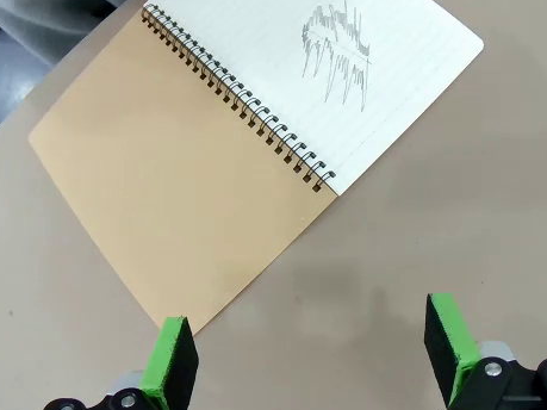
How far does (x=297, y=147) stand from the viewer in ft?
0.86

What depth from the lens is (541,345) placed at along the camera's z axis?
219 mm

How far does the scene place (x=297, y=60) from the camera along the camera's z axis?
26.9 cm

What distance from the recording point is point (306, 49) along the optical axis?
0.881 feet

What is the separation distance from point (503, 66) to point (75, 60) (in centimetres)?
31.8

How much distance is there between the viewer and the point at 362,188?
253mm

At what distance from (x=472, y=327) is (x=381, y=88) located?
156mm

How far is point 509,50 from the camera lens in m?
0.24

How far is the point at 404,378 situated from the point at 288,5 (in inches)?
9.97

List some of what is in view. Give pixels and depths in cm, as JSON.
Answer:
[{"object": "open notebook", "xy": [166, 180], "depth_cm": 27.9}, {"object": "scribbled paper", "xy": [367, 49], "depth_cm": 26.0}]

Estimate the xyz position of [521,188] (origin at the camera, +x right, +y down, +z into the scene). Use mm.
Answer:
(150, -8, 232)

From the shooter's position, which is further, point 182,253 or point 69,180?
point 69,180

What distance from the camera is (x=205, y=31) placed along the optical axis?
0.28 meters

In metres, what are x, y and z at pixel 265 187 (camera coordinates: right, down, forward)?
(-0.005, -0.011, 0.264)

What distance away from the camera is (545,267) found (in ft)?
0.74

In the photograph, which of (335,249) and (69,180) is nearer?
(335,249)

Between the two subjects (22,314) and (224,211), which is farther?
(22,314)

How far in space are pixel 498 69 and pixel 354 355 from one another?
200mm
